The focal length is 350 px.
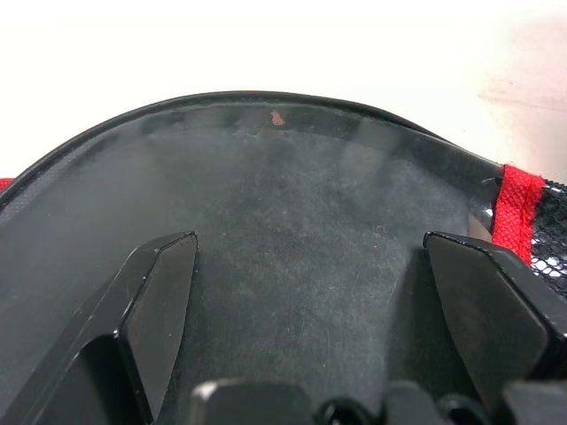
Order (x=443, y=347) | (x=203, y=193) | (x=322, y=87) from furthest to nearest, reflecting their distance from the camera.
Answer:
(x=322, y=87), (x=203, y=193), (x=443, y=347)

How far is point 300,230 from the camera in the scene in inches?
4.39

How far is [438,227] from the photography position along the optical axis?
0.363 feet

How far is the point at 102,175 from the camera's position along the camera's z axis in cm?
12.4

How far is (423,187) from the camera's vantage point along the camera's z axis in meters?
0.118

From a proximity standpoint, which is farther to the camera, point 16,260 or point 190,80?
point 190,80

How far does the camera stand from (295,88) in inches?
6.56

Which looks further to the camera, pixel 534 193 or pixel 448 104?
pixel 448 104

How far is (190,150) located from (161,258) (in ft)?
0.212

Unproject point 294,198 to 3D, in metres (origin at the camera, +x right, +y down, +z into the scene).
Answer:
(0.004, -0.005, 0.119)

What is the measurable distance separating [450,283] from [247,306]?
5.4 cm

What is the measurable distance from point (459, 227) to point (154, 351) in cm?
9.4

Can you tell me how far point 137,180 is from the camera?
124 millimetres

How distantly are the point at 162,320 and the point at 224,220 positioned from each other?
0.046 metres

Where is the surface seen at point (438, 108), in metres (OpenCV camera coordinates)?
(0.070, -0.048, 0.155)

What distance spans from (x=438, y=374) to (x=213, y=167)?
9.6 centimetres

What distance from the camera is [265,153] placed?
13.2 centimetres

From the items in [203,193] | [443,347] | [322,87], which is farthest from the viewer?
[322,87]

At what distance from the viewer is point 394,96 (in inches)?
6.35

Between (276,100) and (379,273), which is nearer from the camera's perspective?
(379,273)

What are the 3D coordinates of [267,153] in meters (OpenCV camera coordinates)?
(-0.006, -0.023, 0.132)

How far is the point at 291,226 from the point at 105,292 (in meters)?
0.061

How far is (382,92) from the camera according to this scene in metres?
0.163
